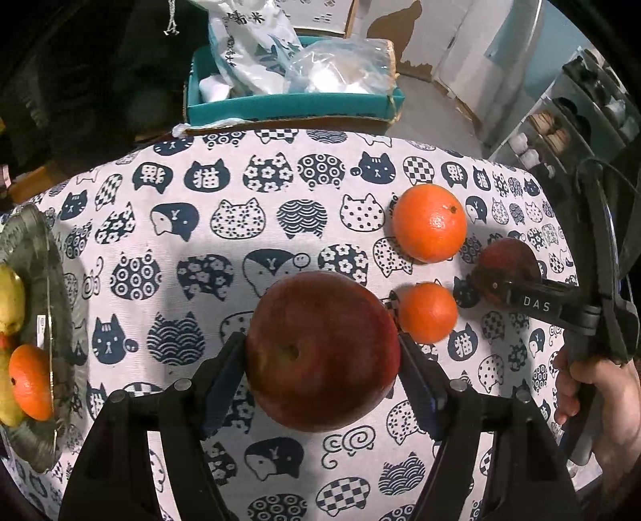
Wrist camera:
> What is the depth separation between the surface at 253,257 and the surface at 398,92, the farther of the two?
15.7 cm farther.
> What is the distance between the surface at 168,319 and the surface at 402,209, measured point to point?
Straight line: 18.5 cm.
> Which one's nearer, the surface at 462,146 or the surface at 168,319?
The surface at 168,319 is nearer the lens.
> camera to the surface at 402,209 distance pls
It's 18.0 cm away.
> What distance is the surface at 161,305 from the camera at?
Close to 13.5 cm.
